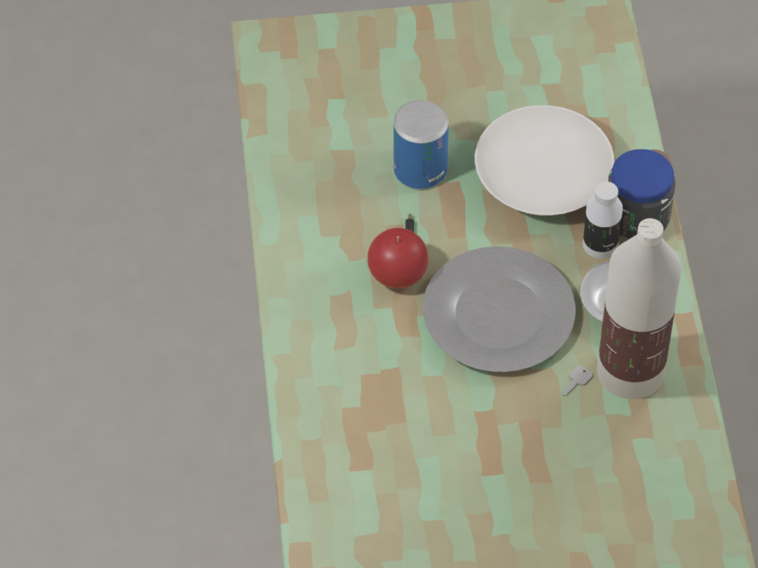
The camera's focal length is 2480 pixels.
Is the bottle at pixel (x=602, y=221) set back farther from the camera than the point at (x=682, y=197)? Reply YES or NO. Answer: NO
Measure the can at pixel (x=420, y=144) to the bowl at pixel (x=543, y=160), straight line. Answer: Around 0.20 m.
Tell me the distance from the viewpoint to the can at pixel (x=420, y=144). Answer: The camera is 3.32 m from the can at pixel (x=420, y=144).
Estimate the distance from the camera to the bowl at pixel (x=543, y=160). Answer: It's 3.43 m away.
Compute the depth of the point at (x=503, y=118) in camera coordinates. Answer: Somewhere near 3.43 m.
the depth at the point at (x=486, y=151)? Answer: Around 3.41 m.
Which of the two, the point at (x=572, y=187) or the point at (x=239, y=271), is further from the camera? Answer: The point at (x=239, y=271) is the farther one.
